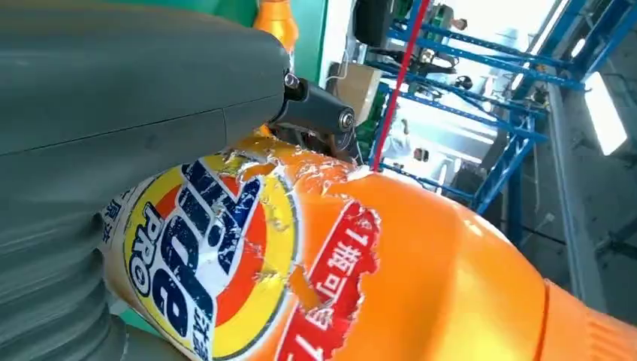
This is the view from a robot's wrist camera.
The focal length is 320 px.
What's the distance from my viewpoint to point (x=372, y=148)? Roughly 3.08 metres.
